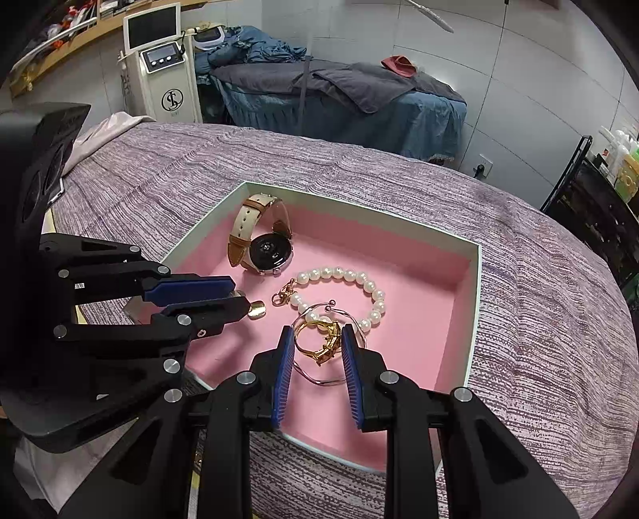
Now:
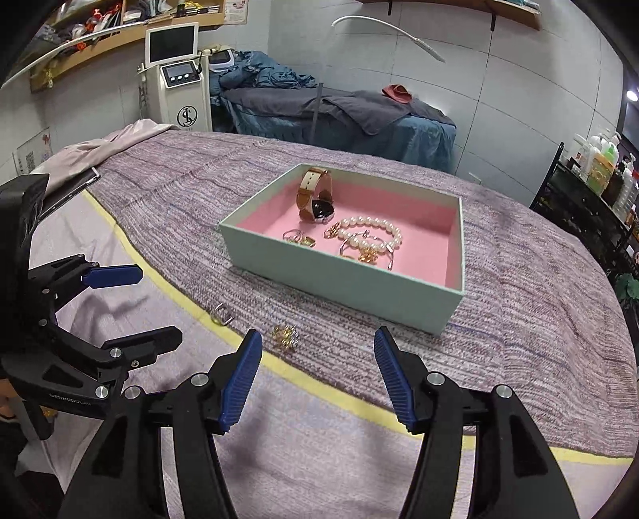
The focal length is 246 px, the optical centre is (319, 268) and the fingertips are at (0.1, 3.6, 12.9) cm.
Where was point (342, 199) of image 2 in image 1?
[306, 232]
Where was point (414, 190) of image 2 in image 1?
[409, 226]
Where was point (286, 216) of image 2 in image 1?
[226, 262]
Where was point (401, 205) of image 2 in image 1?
[389, 243]
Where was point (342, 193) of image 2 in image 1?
[304, 224]
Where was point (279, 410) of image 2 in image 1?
out of view
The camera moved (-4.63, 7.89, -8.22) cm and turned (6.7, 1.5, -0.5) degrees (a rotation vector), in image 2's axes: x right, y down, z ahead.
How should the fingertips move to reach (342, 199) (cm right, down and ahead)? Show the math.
Same point in image 1: (306, 232)
Lens distortion: small
With the camera's turn undone = (306, 232) rotated by (-6.7, -1.5, 0.5) degrees = (300, 261)
Parallax in y = 261 - 199 = 62 px
Pixels from centre = 261 - 268 = -7 px
Depth = (focal length · move down - pixels from centre · move ahead) / parallax = (246 · 7.89 - (-7) · (-8.22)) / 62 = (1940.94 - 57.54) / 62 = 1883.4 / 62 = 30.4 cm
Right of the camera ≈ 3.0 cm
Down from the camera ≈ -8.8 cm
Offset = (right, down, depth) - fingertips = (3.0, -8.8, 30.4) - (0.1, 3.6, 12.9) = (2.9, -12.4, 17.5) cm
Between the fingers? no
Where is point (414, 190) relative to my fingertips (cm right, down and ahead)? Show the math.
Same point in image 1: (409, 226)
Lens distortion: too large to triangulate
Estimated depth ≈ 24.8 cm
Right of the camera ≈ 10.6 cm
Down from the camera ≈ -8.7 cm
Offset = (right, down, depth) - fingertips = (10.6, -8.7, 24.8) - (0.1, 3.6, 12.9) = (10.5, -12.3, 11.9) cm
Between the fingers? no
